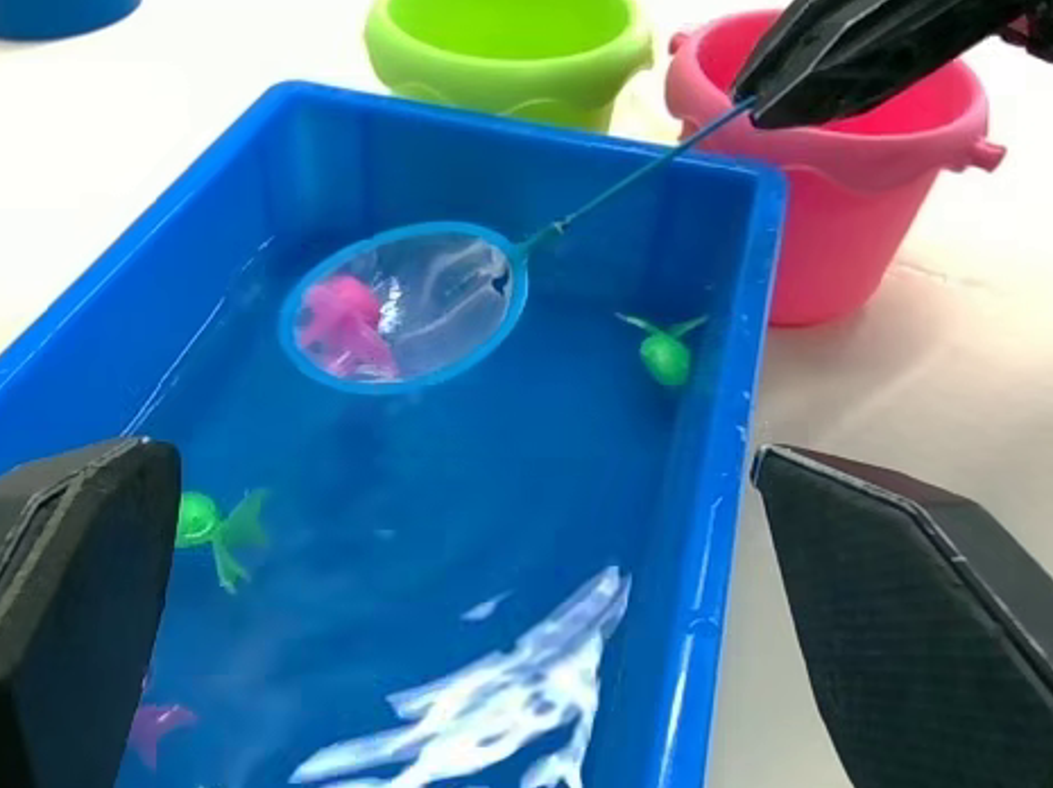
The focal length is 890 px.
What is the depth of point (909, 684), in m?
0.071
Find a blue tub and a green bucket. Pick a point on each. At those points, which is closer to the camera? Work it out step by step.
Blue tub: at (318, 166), depth ≈ 35.2 cm
Green bucket: at (519, 37), depth ≈ 41.7 cm
Comparison: 35.2 < 41.7
Answer: blue tub
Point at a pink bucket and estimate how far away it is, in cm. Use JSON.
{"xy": [861, 173], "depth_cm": 29.4}
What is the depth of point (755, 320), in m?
0.255
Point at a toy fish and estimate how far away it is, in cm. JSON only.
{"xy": [664, 352], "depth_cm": 32.1}
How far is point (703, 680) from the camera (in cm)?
17.7
